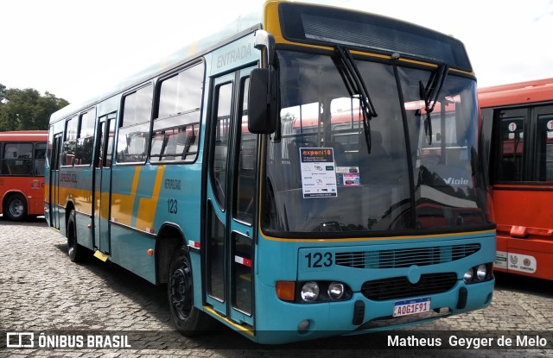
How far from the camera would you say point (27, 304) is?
23.4 ft

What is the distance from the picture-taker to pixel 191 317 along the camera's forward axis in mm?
5516

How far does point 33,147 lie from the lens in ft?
63.2

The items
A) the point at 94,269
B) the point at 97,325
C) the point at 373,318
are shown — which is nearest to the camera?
the point at 373,318

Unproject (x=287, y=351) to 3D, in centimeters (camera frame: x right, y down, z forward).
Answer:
(10, 164, 521)

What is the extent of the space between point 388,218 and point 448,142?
3.32 ft

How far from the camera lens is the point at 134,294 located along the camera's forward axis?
784cm

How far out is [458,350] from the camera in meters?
5.32

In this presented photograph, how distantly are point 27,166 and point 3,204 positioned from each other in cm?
151

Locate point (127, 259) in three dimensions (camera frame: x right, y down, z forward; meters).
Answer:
(-2.01, 1.08, 7.39)

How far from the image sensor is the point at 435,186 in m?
4.66

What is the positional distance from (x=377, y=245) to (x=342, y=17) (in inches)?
76.1

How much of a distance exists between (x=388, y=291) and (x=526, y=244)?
13.8ft

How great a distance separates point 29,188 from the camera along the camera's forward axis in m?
19.3

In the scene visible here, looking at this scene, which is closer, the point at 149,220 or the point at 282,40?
the point at 282,40

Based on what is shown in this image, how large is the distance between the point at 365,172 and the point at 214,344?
7.94 ft

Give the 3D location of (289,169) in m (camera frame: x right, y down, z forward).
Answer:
(0.10, -0.07, 4.20)

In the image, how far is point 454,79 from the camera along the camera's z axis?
5074mm

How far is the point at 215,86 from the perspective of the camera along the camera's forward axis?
5.21m

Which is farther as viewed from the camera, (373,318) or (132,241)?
(132,241)

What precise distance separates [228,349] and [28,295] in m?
3.78

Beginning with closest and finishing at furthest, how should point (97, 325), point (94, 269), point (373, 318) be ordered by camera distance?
point (373, 318) → point (97, 325) → point (94, 269)

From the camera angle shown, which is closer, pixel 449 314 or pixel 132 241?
pixel 449 314
